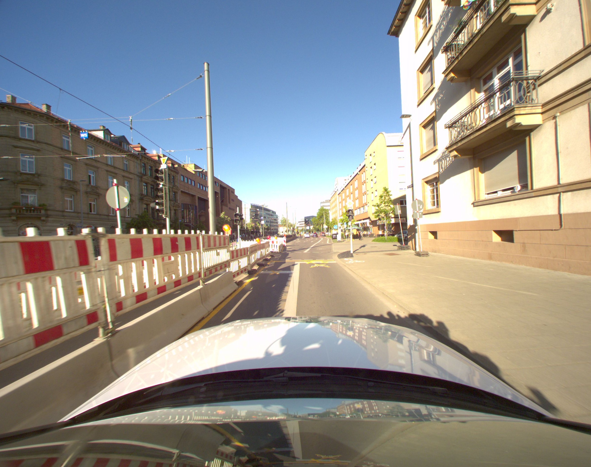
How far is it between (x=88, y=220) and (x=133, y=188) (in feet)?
32.6

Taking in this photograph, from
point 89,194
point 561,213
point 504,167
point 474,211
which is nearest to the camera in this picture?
point 561,213

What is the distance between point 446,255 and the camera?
10.5 m

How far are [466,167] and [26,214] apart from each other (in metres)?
38.5

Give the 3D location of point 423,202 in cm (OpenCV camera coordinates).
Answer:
(624, -147, 1116)

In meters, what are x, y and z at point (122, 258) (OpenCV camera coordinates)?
(-2.08, 0.30, 2.59)

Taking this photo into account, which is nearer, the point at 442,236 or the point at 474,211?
the point at 474,211

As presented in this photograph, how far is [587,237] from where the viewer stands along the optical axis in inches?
216

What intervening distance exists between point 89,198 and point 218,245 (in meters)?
36.2

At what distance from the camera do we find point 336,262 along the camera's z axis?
11662 millimetres

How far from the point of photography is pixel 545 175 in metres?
6.38

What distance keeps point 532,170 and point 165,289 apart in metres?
10.1

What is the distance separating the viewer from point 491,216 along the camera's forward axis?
326 inches

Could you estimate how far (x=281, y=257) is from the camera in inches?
567

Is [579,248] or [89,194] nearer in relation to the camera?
[579,248]

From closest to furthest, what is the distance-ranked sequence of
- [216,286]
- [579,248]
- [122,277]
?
[122,277] < [216,286] < [579,248]

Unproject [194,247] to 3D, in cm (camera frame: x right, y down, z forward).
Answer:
(-202, 28, 426)

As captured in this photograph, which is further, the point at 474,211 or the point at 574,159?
the point at 474,211

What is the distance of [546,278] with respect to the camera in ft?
17.8

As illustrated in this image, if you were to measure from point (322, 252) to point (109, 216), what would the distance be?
1321 inches

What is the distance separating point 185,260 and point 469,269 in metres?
8.19

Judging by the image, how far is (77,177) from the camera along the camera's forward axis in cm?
2842

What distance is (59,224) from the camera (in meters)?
26.0
